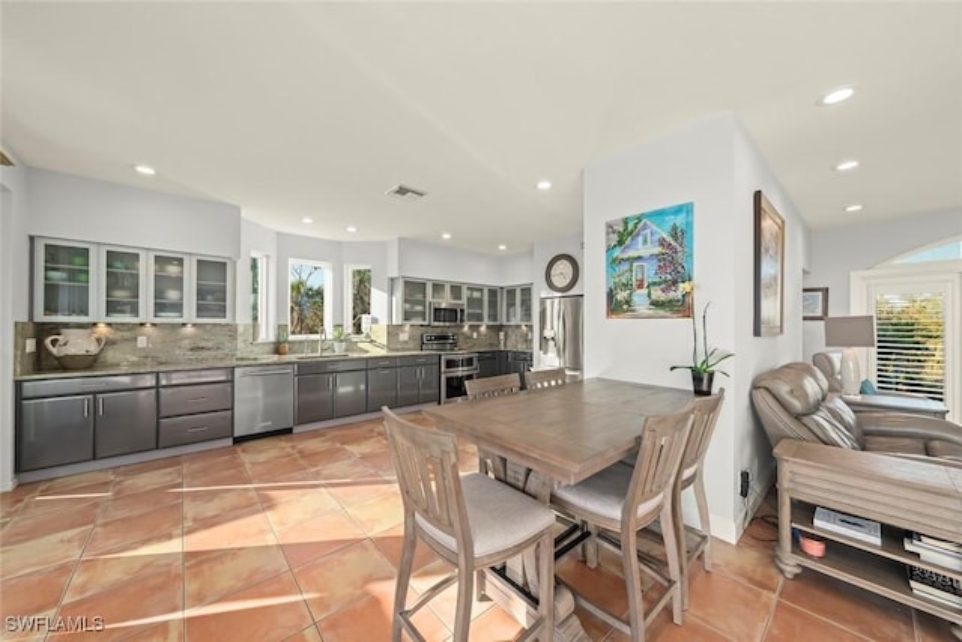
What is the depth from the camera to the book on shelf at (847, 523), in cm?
171.9
